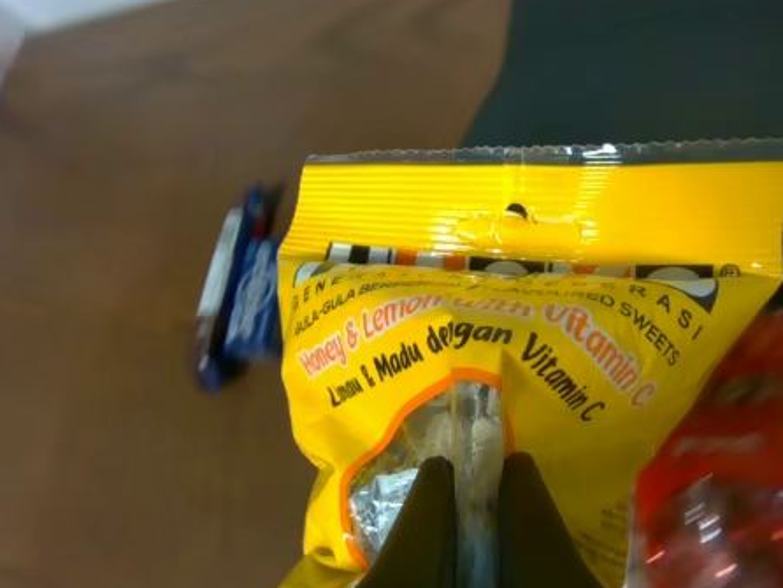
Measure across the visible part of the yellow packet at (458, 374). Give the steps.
Physical span ≈ 8.8 cm
Edges: (283, 376), (707, 372)
Span in the image = √((707 − 283)² + (376 − 372)²) = 424 px
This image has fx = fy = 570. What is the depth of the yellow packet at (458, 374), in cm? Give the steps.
Distance from the camera = focal length × physical span / span in the image = 570 × 8.8 / 424 = 11.8 cm
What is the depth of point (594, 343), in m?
0.105
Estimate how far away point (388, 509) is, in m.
0.102
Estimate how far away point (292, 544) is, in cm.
32.2
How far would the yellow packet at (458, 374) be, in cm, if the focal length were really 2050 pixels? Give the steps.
Distance from the camera = focal length × physical span / span in the image = 2050 × 8.8 / 424 = 42.5 cm
